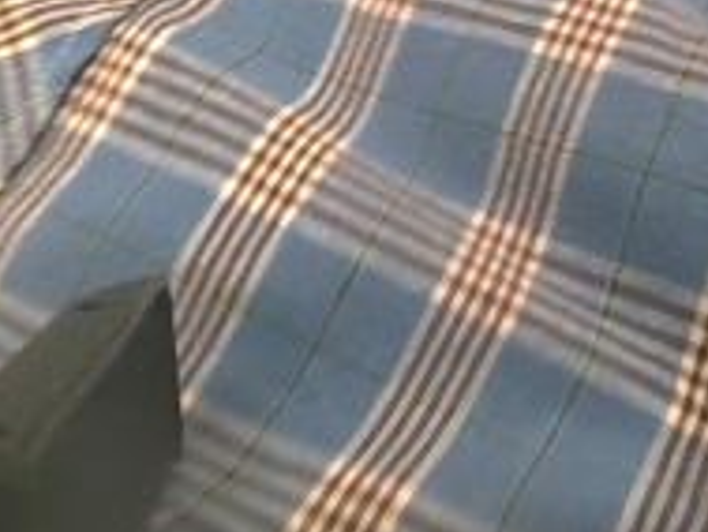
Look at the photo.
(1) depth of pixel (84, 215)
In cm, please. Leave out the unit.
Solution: 12.1
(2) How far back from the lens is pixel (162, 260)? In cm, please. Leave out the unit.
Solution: 11.7
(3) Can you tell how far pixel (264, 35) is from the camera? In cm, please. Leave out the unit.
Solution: 13.8
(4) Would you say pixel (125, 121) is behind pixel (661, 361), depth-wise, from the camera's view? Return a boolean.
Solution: true
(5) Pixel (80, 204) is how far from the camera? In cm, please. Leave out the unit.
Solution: 12.2
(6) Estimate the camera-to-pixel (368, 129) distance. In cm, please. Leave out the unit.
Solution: 12.6
